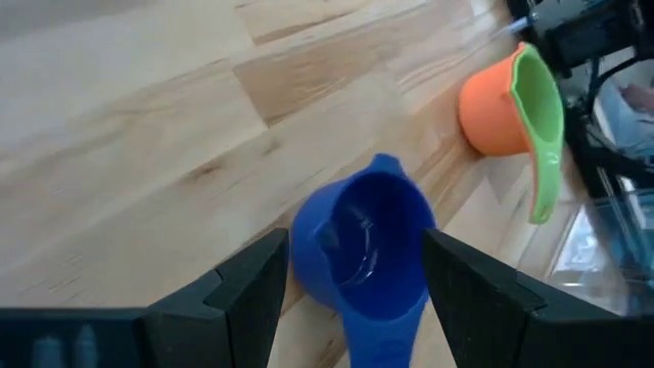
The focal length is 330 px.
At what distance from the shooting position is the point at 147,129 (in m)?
0.152

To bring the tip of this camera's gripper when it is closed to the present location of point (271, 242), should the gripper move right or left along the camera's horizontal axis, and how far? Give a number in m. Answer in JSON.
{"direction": "left", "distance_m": 0.026}

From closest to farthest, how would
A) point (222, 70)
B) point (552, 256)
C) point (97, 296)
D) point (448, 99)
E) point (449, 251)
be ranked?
1. point (449, 251)
2. point (97, 296)
3. point (222, 70)
4. point (448, 99)
5. point (552, 256)

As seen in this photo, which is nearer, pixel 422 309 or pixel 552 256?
pixel 422 309

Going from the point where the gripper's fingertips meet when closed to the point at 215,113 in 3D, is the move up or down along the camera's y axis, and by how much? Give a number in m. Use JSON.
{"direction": "up", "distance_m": 0.057}

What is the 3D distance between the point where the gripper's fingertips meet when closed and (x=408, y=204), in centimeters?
8.4

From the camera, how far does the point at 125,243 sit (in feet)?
0.460

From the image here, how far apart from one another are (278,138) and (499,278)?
0.145 metres

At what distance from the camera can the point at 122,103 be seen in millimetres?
148

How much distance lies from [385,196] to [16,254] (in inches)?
6.44

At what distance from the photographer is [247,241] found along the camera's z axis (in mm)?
171

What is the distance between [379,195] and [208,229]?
0.306 ft

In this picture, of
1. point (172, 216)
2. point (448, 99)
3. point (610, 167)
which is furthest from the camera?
point (610, 167)

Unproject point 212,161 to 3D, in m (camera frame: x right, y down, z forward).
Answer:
(-0.059, -0.013, 0.167)

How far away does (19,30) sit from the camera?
131 millimetres

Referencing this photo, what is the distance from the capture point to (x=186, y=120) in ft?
0.535

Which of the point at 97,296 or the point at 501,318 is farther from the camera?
the point at 97,296

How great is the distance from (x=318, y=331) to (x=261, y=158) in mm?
102

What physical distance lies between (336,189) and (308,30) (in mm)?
120

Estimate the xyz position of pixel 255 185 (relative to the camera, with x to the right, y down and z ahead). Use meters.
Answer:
(-0.040, -0.001, 0.179)

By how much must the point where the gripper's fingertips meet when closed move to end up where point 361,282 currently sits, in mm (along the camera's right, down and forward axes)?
(9, 37, 85)

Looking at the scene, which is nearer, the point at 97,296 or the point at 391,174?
the point at 97,296

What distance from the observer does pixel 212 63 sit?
0.175m

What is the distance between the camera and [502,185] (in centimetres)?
32.8

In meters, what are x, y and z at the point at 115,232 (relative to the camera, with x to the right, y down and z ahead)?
(-0.090, 0.019, 0.139)

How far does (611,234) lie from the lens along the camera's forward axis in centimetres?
45.8
